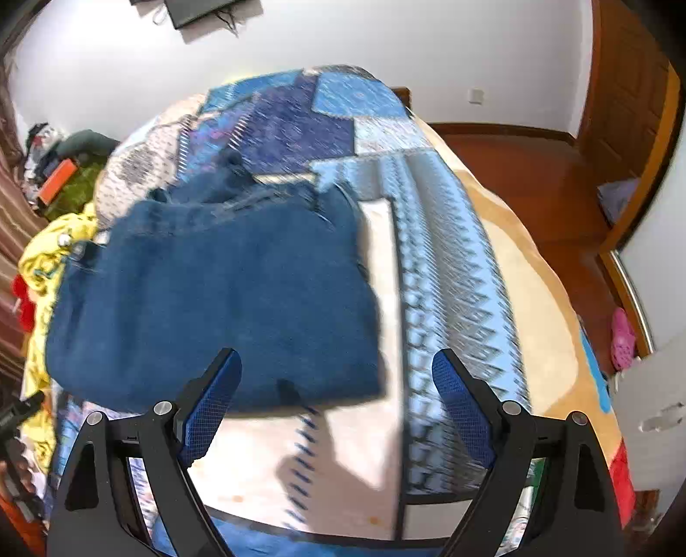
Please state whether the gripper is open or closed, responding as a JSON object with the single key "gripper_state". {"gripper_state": "open"}
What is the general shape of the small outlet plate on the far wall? Roughly rectangular
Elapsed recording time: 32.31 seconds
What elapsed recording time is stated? The stated elapsed recording time is 32.31 seconds.
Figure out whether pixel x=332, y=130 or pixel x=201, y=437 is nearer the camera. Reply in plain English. Comparing pixel x=201, y=437 with pixel x=332, y=130, the nearer to the camera is pixel x=201, y=437.
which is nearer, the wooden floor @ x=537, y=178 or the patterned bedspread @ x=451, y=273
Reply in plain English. Between the wooden floor @ x=537, y=178 and the patterned bedspread @ x=451, y=273, the lens is nearest to the patterned bedspread.
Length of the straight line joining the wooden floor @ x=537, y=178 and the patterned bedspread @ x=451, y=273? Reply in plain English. The distance of the wooden floor @ x=537, y=178 from the patterned bedspread @ x=451, y=273 is about 52.3 in.
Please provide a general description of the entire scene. The photo shows a bedroom in which a folded blue denim item lies on a bed with a patterned cover, with two dark gripper fingers in the foreground. A yellow cloth and a pile of assorted items are on the left. On the right, a reddish-brown floor leads to a brown door, and a pink shoe is near the doorway.
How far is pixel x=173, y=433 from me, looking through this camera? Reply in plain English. Pixel x=173, y=433 is at a depth of 2.2 in.
